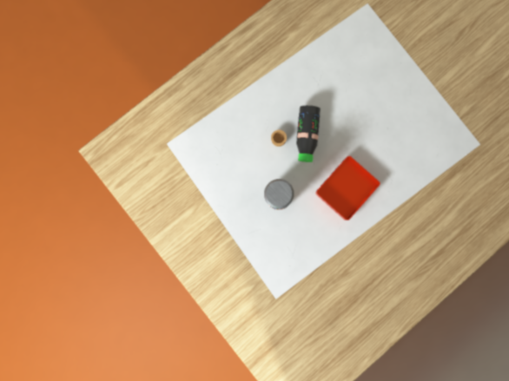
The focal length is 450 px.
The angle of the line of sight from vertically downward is 5 degrees.
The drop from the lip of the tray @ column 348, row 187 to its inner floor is 0.9 in.
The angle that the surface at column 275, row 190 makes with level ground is 0 degrees.
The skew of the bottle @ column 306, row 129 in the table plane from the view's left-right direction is 84 degrees.
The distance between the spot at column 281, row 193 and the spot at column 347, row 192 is 7.4 in.
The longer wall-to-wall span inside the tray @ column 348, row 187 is 3.8 in.
